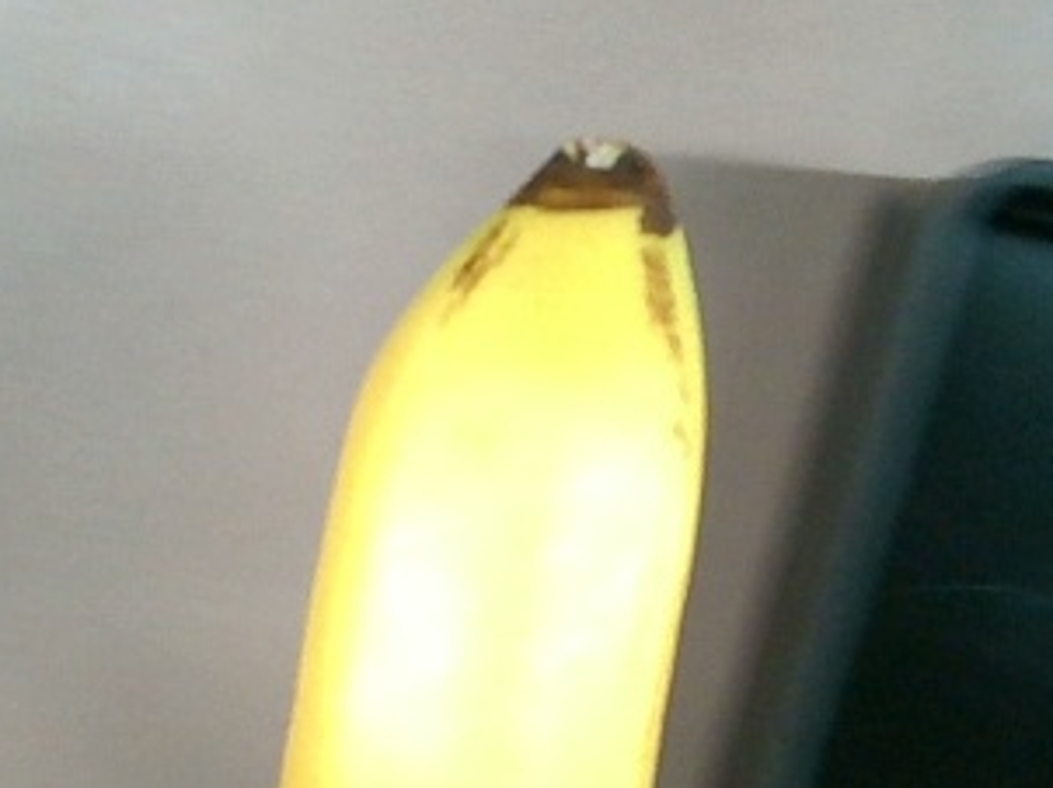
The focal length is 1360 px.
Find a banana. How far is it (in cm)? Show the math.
Position in the image: (482, 695)
Edges: (291, 725), (654, 773)
Span in pixels = √((654 - 291)² + (773 - 725)²) = 366 px
True span ≈ 3.5 cm
Distance = focal length · true span / span in pixels = 1360 · 3.5 / 366 = 13.0 cm
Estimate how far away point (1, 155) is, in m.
0.323
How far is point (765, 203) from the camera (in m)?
0.316
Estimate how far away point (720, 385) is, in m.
0.330
